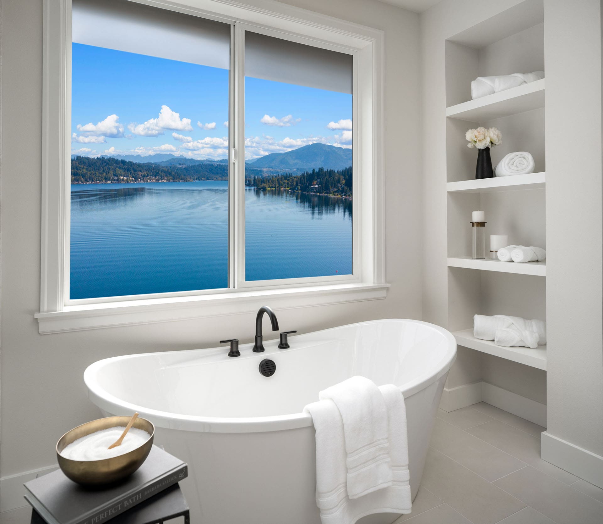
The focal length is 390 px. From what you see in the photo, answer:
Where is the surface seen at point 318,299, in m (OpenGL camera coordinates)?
(0.11, -0.24, -2.48)

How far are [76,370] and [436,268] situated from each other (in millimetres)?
2282

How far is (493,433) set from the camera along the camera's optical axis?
7.83 feet

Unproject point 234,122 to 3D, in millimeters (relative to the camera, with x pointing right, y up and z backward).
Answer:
(-403, 842, -2375)

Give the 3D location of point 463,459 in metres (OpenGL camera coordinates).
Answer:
(0.87, -1.06, -2.11)

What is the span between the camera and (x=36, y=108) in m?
1.76

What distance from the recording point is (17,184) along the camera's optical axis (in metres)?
1.74

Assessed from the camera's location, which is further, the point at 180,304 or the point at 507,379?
the point at 507,379

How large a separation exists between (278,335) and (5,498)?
146cm

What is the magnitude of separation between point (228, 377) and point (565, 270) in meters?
1.80

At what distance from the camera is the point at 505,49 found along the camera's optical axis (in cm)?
265

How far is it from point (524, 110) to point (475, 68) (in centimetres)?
54

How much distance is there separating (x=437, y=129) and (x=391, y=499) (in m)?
2.30

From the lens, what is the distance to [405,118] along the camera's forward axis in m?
2.80

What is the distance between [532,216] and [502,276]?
1.49ft

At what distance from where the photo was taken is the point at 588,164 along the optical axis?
74.0 inches

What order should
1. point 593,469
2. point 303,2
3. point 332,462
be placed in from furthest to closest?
point 303,2
point 593,469
point 332,462

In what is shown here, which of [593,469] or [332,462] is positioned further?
[593,469]

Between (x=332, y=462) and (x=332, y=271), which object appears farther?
(x=332, y=271)

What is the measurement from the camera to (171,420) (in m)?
1.22

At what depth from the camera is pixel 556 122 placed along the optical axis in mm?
2006

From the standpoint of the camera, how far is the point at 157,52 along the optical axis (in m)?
2.23

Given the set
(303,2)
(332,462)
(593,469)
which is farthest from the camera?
(303,2)
